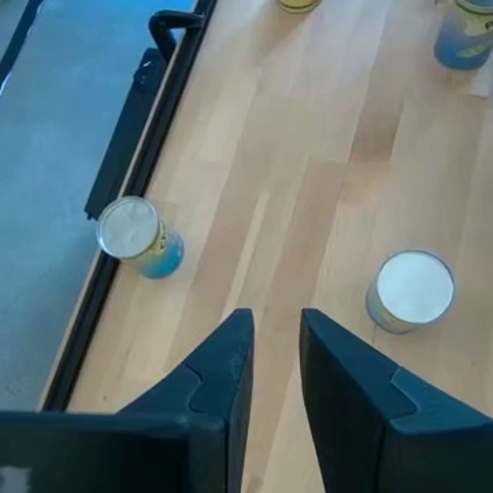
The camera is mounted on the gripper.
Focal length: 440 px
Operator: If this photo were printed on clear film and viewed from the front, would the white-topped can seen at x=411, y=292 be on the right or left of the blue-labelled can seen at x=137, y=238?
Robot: right
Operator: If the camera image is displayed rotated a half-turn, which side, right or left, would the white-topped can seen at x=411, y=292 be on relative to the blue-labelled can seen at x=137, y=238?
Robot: left
